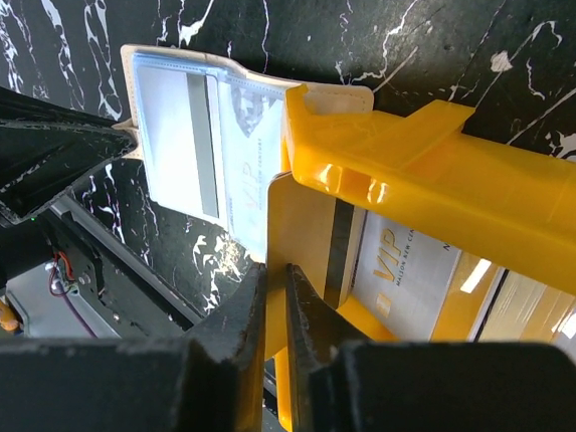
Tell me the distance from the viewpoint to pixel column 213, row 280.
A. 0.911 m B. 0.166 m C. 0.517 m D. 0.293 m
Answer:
D.
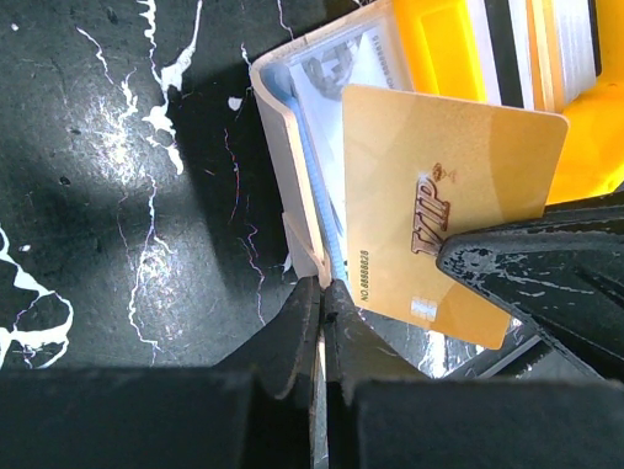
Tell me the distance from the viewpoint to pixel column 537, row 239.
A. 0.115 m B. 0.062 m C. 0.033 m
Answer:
A.
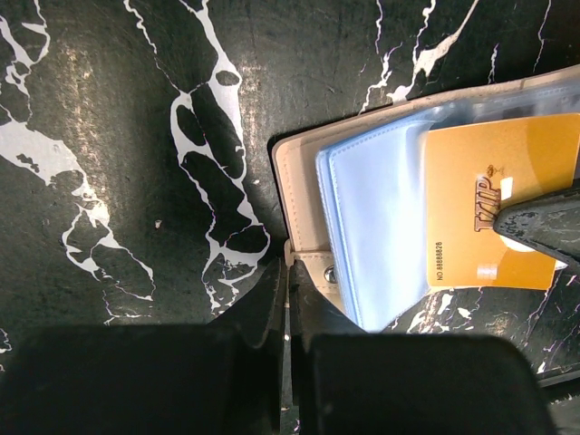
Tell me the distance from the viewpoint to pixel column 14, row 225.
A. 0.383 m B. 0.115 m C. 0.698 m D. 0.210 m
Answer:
B.
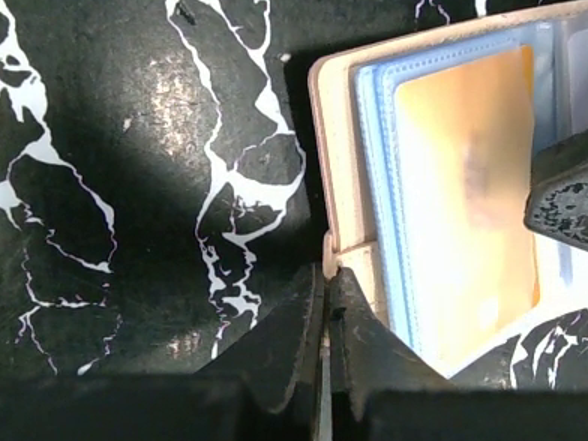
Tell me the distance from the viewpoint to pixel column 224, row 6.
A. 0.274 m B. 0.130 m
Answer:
B.
